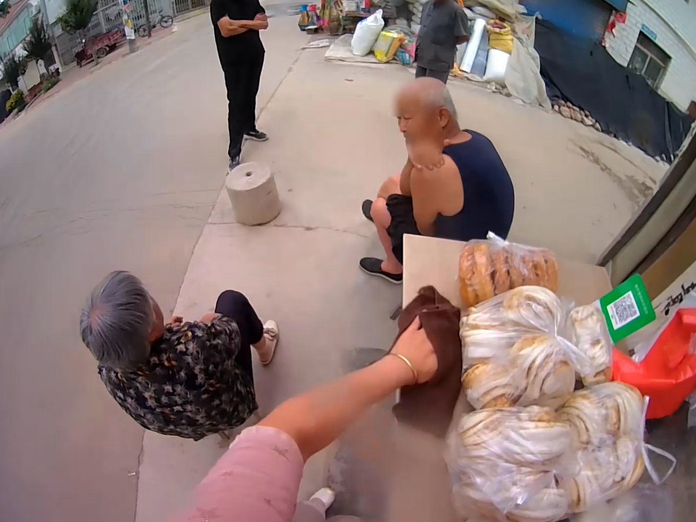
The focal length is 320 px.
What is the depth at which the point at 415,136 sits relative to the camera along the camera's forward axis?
0.89 meters

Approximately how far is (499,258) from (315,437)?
0.42 m

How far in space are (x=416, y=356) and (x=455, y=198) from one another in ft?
1.93

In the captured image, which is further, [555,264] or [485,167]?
[485,167]

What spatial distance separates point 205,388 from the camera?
2.294 feet

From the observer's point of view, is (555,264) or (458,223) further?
(458,223)

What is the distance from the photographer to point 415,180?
925 mm

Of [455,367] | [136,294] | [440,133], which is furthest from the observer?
[440,133]

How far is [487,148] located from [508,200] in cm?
19.3

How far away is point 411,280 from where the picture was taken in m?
0.60

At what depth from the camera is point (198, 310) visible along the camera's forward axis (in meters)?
1.65

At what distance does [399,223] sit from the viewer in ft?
4.11

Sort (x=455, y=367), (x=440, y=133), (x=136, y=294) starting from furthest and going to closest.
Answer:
(x=440, y=133)
(x=136, y=294)
(x=455, y=367)

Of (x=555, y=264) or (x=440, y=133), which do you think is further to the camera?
(x=440, y=133)

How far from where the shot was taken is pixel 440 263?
2.052 feet

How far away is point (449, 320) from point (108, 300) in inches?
25.75

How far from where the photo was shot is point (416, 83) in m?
0.83

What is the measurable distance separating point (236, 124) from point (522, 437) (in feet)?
9.03

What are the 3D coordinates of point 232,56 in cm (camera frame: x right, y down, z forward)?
(-88.1, -160.0, 193.0)

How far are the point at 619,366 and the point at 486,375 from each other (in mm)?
313

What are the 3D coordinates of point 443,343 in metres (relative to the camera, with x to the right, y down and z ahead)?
(0.158, 0.134, 0.487)

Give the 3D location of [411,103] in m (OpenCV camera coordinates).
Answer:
(0.187, -0.477, 0.845)

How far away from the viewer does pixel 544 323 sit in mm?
361
